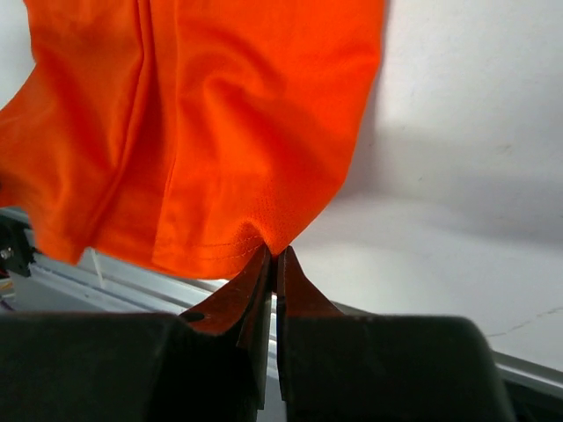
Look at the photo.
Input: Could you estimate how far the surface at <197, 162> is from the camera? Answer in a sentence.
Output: The z-distance from the camera to the surface at <197, 162> is 19.8 centimeters.
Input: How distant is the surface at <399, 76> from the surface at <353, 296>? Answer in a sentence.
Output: A straight line from the surface at <353, 296> to the surface at <399, 76> would be 13.6 centimeters long.
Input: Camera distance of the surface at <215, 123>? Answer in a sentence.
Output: The range from the camera to the surface at <215, 123> is 18.9 centimeters.
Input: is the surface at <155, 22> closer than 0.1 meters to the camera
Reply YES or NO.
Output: NO
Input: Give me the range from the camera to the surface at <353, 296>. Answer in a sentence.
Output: Along the camera's viewing axis, the surface at <353, 296> is 22.7 centimeters out.
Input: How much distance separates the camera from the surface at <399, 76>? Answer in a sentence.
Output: The surface at <399, 76> sits 16.2 centimeters from the camera.
